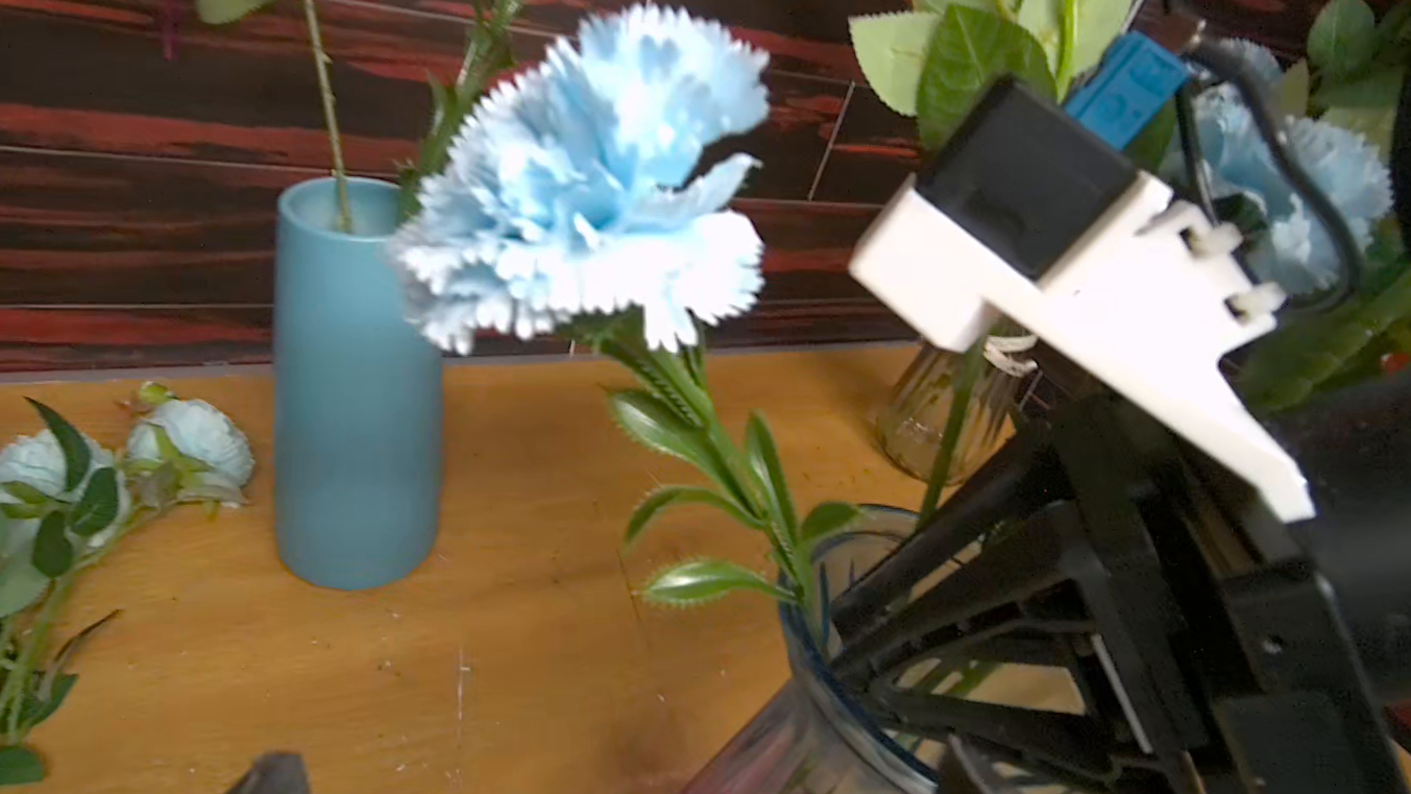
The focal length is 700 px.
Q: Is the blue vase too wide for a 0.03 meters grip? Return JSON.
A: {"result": true}
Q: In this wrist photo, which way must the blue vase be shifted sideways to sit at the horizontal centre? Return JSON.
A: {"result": "right"}
